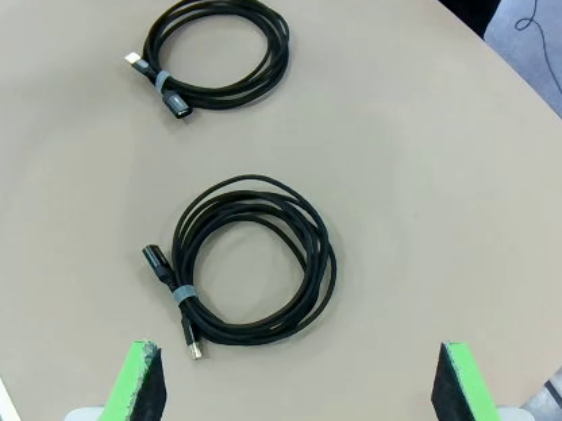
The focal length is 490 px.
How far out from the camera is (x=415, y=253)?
0.405 meters

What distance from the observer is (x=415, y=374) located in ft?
1.200

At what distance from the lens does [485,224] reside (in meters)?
0.413

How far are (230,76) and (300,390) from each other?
1.014 feet

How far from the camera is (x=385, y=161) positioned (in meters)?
0.439

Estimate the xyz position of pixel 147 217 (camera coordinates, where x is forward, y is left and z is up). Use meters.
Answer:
(0.426, 0.119, -0.006)

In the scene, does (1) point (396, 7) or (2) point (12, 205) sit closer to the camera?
(2) point (12, 205)

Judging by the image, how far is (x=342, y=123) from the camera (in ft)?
1.496

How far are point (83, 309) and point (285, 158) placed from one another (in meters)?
0.226

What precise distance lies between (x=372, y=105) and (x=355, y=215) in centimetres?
11.7

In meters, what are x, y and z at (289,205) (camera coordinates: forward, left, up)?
(0.407, -0.007, 0.004)

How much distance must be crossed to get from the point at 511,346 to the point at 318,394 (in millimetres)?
169

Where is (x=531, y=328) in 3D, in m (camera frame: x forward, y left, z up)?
(0.375, -0.217, -0.100)

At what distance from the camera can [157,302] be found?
1.297 feet

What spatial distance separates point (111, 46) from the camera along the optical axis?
1.665 feet

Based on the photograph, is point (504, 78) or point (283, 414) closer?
point (283, 414)

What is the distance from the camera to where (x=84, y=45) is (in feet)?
1.680

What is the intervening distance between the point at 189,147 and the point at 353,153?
0.152 metres

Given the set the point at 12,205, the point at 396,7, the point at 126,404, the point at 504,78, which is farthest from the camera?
the point at 396,7

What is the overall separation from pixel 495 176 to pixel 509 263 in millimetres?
86

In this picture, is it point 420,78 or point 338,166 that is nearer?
point 338,166

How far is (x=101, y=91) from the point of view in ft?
1.586

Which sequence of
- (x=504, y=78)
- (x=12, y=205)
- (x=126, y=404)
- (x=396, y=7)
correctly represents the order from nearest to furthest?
(x=126, y=404) < (x=12, y=205) < (x=504, y=78) < (x=396, y=7)
